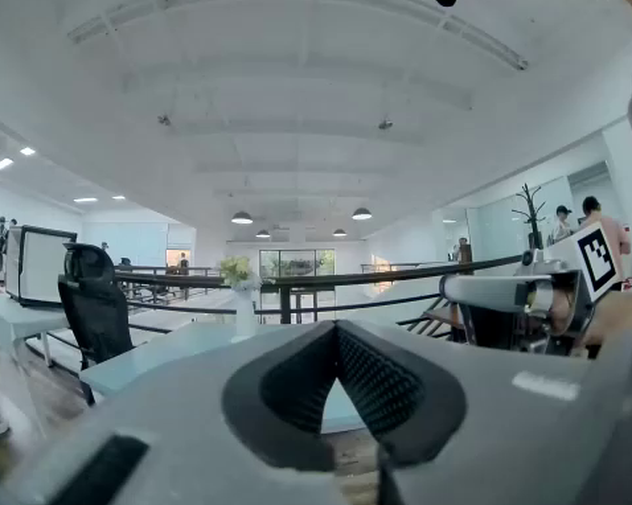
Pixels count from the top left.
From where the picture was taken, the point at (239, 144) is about 3.81 m away.
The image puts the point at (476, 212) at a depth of 4.19 m.
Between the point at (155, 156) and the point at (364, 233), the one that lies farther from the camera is the point at (364, 233).
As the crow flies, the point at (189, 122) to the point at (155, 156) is 0.93 m.
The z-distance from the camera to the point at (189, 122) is 2.93 m.
